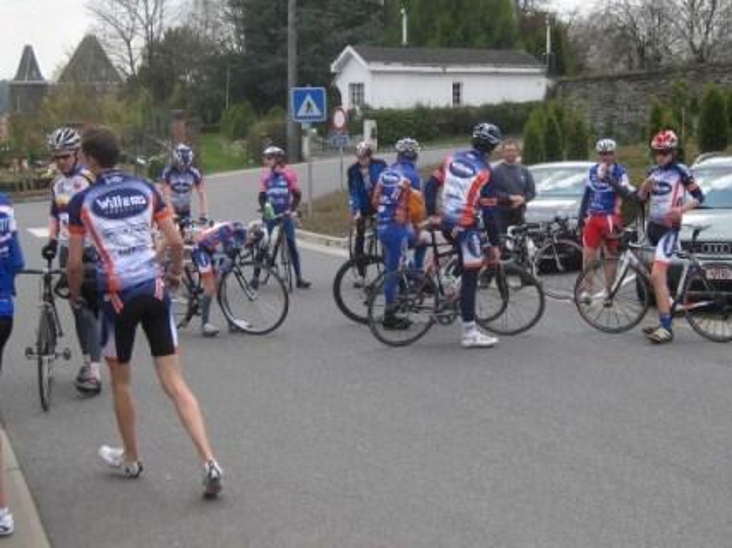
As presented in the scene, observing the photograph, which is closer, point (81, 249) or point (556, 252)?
point (81, 249)

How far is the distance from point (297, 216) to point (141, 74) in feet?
215

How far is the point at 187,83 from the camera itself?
255ft

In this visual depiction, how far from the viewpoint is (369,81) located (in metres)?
63.3

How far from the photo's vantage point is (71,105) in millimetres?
52845

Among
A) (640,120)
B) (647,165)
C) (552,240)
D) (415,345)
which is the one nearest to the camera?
(415,345)

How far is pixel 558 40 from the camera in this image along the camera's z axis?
7843 centimetres

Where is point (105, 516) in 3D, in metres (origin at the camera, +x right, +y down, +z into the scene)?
(-1.29, 1.20, 5.73)

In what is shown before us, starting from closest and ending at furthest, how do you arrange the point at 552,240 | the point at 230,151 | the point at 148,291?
1. the point at 148,291
2. the point at 552,240
3. the point at 230,151

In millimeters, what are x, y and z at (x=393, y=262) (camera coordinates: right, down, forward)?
(254, -103, 10498)

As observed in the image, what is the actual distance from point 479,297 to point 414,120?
162 ft

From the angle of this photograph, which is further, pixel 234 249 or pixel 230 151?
pixel 230 151

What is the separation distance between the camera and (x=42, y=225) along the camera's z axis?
28490 mm

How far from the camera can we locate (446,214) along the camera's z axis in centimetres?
989

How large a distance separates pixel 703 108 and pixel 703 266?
56.4 ft

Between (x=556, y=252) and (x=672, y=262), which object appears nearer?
(x=672, y=262)

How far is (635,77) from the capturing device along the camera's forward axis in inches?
1434

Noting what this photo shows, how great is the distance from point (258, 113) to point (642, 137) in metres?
38.5

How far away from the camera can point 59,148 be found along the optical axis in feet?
26.8

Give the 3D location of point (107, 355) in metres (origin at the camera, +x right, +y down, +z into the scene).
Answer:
(-1.35, 0.43, 6.05)

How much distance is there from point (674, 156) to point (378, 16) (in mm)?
67043

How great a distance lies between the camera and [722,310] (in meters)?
9.73

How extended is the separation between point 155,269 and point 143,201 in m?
0.36
